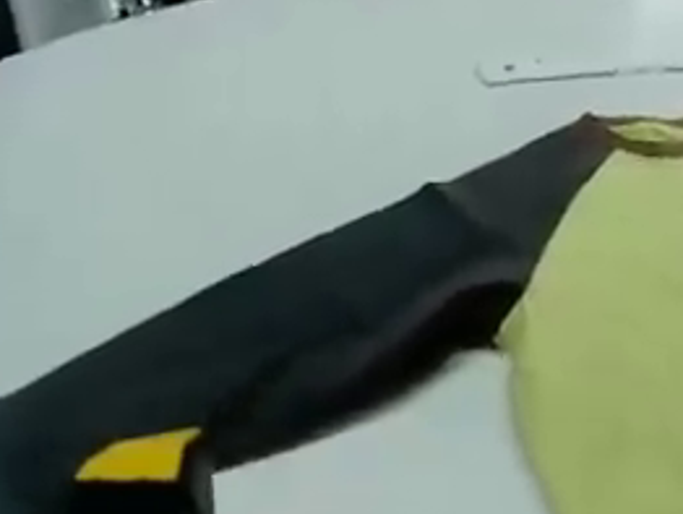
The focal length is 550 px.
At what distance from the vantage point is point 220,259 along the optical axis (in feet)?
1.097

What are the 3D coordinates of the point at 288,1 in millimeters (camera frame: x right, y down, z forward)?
(-111, -408, 840)

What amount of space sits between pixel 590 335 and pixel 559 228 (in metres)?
0.082

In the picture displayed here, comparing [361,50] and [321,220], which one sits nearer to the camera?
[321,220]

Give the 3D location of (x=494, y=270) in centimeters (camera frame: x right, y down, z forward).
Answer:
(7.6, 0.7, 26.9)

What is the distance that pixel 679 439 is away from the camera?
0.591 ft

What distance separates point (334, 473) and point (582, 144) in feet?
0.918

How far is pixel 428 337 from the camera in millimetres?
247

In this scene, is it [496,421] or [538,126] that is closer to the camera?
[496,421]

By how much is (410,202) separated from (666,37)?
42.4 centimetres

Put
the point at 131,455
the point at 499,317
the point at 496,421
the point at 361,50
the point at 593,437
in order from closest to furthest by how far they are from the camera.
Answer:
the point at 131,455, the point at 593,437, the point at 496,421, the point at 499,317, the point at 361,50

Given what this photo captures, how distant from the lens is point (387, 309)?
0.888 feet

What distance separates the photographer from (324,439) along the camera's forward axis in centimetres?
22.6

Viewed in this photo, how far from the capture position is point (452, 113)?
428 millimetres

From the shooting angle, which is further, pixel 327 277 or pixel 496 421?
pixel 327 277

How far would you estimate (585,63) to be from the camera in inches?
18.75

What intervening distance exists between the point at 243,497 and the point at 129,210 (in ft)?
0.857

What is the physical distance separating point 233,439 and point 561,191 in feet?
0.775

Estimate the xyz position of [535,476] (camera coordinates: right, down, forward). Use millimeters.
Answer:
(69, 86, 190)

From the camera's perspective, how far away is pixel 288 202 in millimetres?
368

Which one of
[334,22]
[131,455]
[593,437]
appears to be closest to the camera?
[131,455]

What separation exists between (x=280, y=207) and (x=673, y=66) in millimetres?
406

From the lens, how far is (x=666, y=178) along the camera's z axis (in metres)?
0.305
